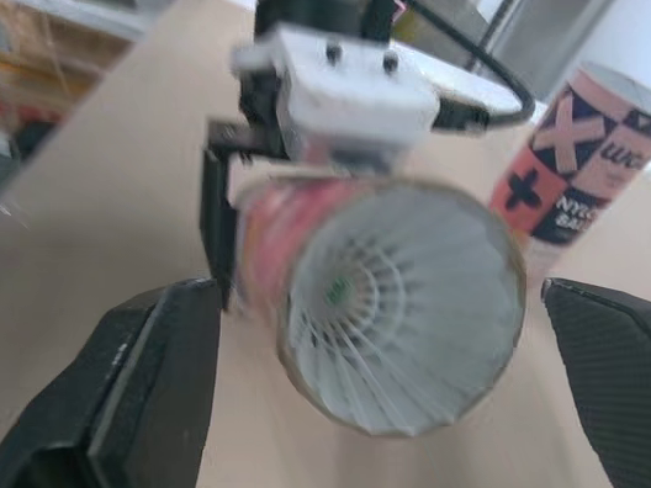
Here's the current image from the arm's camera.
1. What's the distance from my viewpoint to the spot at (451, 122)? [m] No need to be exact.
0.17 m.
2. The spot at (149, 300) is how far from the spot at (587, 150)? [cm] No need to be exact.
27 cm.
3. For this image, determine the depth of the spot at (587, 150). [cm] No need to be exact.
28 cm.
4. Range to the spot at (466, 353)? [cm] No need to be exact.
14 cm.
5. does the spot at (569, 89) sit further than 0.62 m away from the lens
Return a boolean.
False
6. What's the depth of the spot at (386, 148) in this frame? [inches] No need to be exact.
6 in.
